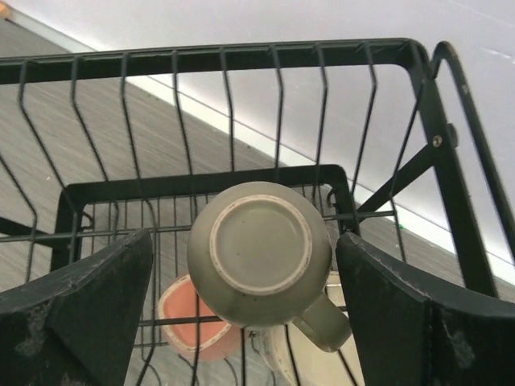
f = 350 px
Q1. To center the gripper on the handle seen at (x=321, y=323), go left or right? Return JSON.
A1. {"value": "right"}

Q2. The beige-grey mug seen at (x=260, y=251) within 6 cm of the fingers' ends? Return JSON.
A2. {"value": true}

